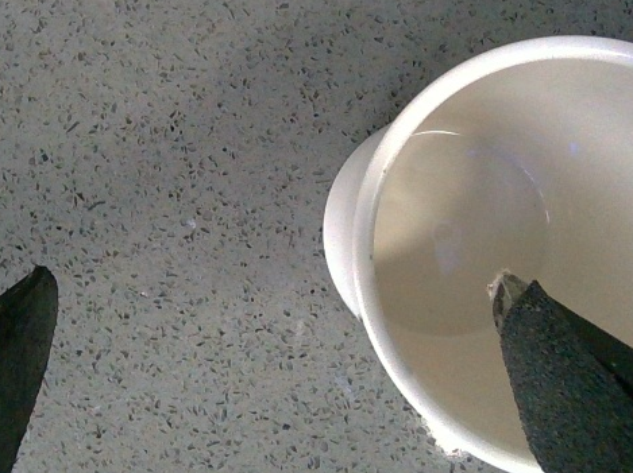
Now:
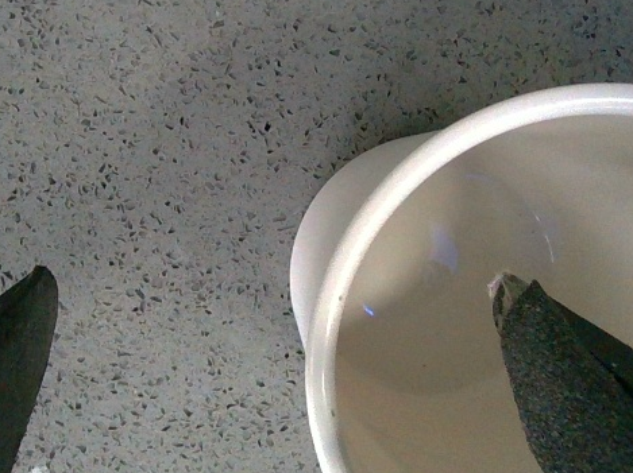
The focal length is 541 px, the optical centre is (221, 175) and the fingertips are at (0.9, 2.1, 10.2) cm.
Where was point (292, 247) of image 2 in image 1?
[326, 198]
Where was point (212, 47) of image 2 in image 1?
[276, 24]
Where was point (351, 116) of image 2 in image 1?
[387, 93]
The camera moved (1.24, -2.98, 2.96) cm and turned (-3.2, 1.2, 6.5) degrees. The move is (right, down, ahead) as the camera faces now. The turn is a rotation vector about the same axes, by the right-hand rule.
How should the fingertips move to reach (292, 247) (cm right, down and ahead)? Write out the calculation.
In image 1: (326, 198)
Lens distortion: small
Corrected for the turn = (326, 198) rotated by (3.2, -1.2, -6.5) degrees = (314, 156)
Shift in y = 156 − 247 = -91 px
Pixels from centre = 156 − 175 = -19 px
Depth = (focal length × move down − pixels from centre × move ahead) ÷ shift = (541 × (-2.98) − (-19) × 2.96) ÷ (-91) = (-1612.18 − (-56.24)) ÷ (-91) = -1555.94 ÷ (-91) = 17.1 cm
Right of the camera = (x − centre x) × depth ÷ focal length = (292 − 221) × 17.1 ÷ 541 = 2.2 cm
Down from the camera = (y − centre y) × depth ÷ focal length = (247 − 175) × 17.1 ÷ 541 = 2.3 cm
Offset = (right, down, depth) − fingertips = (2.2, 2.3, 17.1) − (0.9, 2.1, 10.2) = (1.3, 0.2, 6.9) cm
If I closed now, would that point be between the fingertips? no
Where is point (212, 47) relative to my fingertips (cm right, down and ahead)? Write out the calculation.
In image 1: (276, 24)
Lens distortion: small
Corrected for the turn = (276, 24) rotated by (3.2, -1.2, -6.5) degrees = (246, -14)
Shift in y = -14 − 47 = -61 px
Pixels from centre = -14 − 175 = -189 px
Depth = (focal length × move down − pixels from centre × move ahead) ÷ shift = (541 × (-2.98) − (-189) × 2.96) ÷ (-61) = (-1612.18 − (-559.44)) ÷ (-61) = -1052.74 ÷ (-61) = 17.3 cm
Right of the camera = (x − centre x) × depth ÷ focal length = (212 − 221) × 17.3 ÷ 541 = -0.3 cm
Down from the camera = (y − centre y) × depth ÷ focal length = (47 − 175) × 17.3 ÷ 541 = -4.1 cm
Offset = (right, down, depth) − fingertips = (-0.3, -4.1, 17.3) − (0.9, 2.1, 10.2) = (-1.2, -6.2, 7.1) cm
If I closed now, would that point be between the fingertips? no
